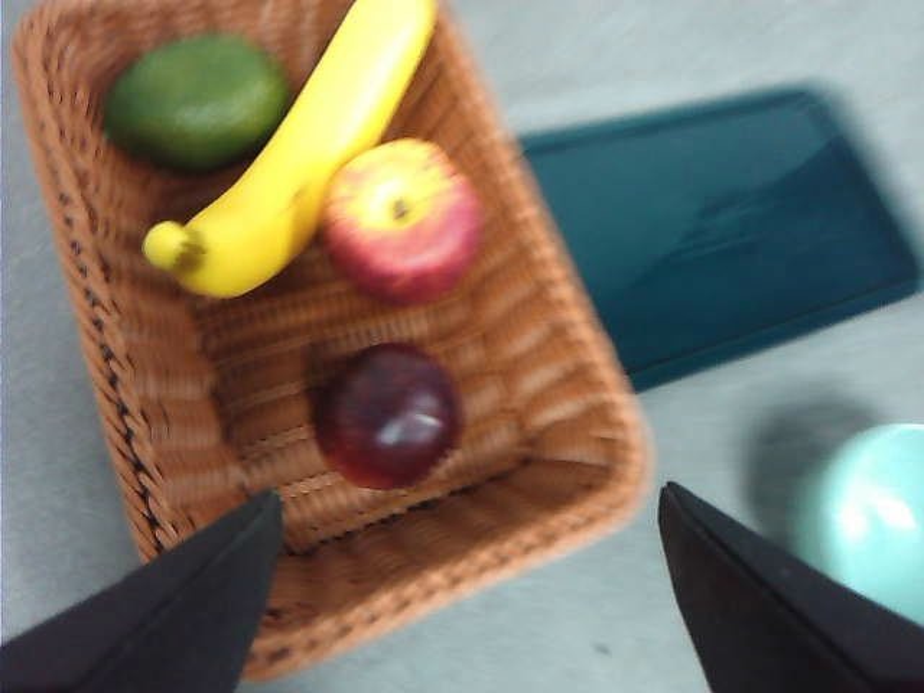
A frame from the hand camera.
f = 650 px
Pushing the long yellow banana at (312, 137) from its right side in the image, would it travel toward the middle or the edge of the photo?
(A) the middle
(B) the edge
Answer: (B)
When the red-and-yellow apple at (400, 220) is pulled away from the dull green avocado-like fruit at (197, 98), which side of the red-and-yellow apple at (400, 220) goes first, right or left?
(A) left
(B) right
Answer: (B)
